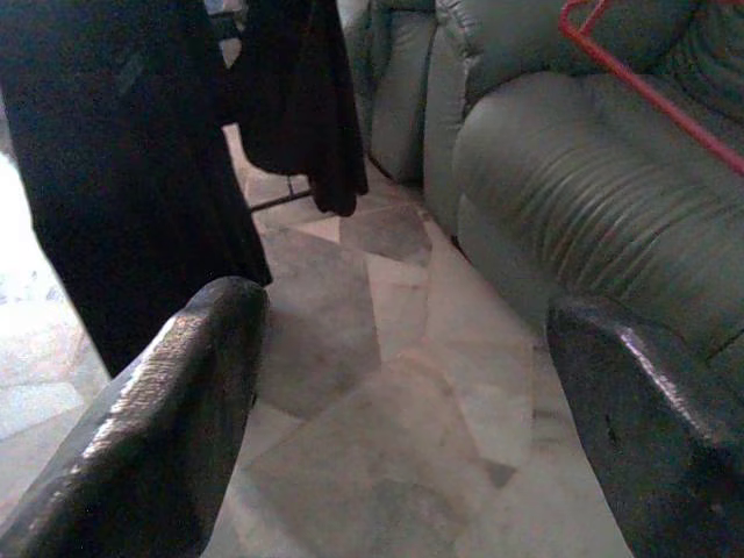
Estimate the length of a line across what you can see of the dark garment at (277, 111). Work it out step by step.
Physical size ≈ 16.5 cm
Endpoints: (234, 118), (354, 99)
Size in pixels = √((354 − 234)² + (118 − 99)²) = 121 px
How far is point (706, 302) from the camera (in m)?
0.60
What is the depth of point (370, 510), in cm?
76.4
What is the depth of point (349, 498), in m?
0.78
